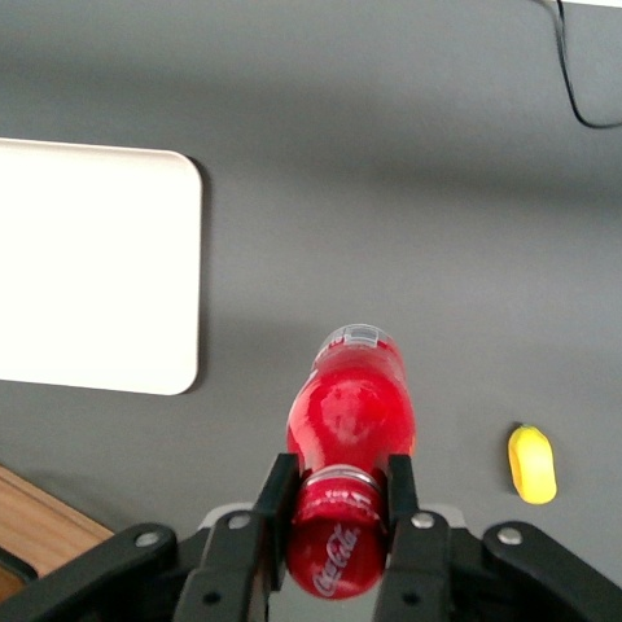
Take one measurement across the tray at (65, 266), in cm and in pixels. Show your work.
True span ~ 27.1 cm
Edge pixels: (62, 386), (81, 145)
Span in pixels = sqrt((81 - 62)**2 + (386 - 145)**2) = 242 px
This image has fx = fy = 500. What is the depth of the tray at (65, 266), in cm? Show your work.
Depth = focal length * true span / span in pixels = 500 * 27.1 / 242 = 56.0 cm
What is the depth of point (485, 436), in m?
0.574
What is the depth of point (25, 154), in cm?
53.1
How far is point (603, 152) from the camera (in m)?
0.517
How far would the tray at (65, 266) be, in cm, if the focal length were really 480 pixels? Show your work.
Depth = focal length * true span / span in pixels = 480 * 27.1 / 242 = 53.8 cm
